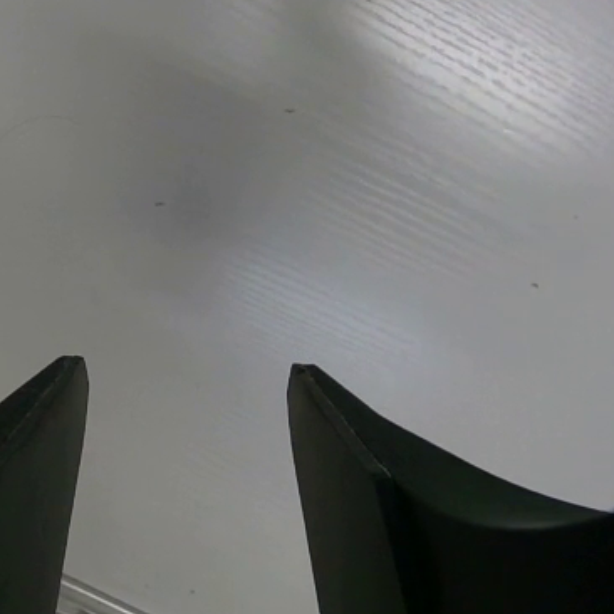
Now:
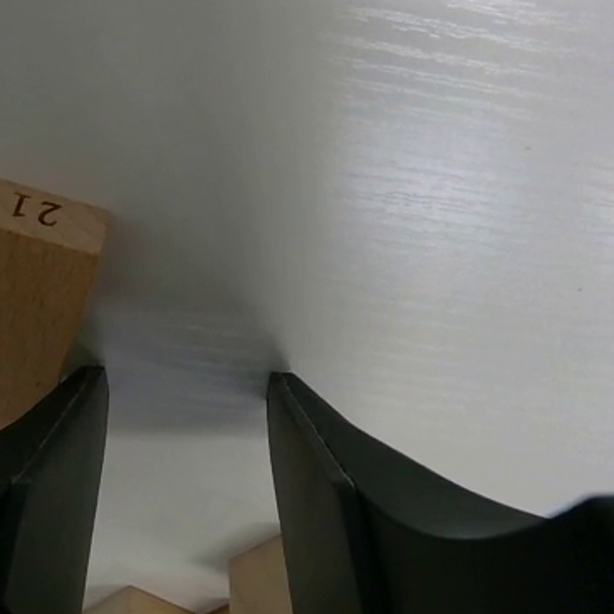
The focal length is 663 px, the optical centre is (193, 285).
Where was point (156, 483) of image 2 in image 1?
out of view
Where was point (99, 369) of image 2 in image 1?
on the gripper
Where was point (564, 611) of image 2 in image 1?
on the gripper
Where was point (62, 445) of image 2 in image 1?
on the gripper
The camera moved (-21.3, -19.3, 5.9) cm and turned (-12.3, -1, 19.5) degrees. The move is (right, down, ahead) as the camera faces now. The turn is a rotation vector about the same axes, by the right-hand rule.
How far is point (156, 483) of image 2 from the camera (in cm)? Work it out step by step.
Same point in image 1: out of view, so can't triangulate
Estimated depth: about 17.5 cm
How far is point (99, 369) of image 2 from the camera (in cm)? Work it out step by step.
Same point in image 1: it moves with the camera, so can't triangulate
Estimated depth: about 13.8 cm
